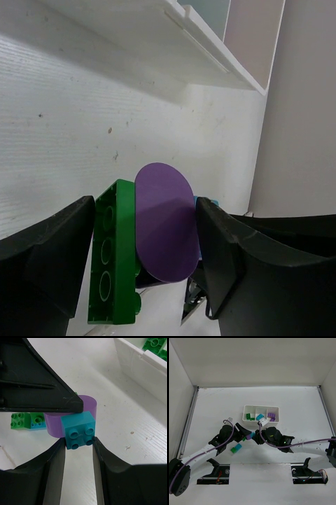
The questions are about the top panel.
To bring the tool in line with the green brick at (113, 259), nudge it left.
